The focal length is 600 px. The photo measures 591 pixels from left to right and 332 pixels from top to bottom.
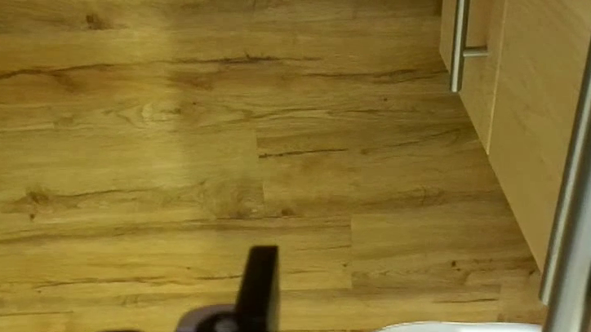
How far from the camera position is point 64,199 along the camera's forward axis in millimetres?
1030

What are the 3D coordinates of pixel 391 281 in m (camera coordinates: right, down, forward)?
(0.178, 0.214, 1.087)

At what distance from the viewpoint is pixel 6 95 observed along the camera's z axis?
0.941 meters

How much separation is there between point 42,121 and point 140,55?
0.648ft

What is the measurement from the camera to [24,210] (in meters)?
1.044

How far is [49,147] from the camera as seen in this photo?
38.65 inches

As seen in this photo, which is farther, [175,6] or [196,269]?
[196,269]

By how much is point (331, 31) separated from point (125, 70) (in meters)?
0.311

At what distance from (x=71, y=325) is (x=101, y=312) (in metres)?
0.073

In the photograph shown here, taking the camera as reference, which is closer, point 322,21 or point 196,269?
point 322,21

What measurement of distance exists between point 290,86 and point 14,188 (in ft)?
1.624

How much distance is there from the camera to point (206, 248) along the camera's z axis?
3.501 feet

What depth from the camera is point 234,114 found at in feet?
3.085

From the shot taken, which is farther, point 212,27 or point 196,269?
point 196,269

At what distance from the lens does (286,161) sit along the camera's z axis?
0.975 metres

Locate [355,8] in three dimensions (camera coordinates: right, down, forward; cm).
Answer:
(8.6, -22.2, 85.6)

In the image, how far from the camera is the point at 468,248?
1.033 m

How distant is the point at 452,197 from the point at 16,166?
71.3 centimetres

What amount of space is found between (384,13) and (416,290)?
20.43 inches

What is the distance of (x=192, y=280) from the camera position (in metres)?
1.104

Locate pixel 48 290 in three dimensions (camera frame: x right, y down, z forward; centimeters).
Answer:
(-45.5, 23.3, 113.3)
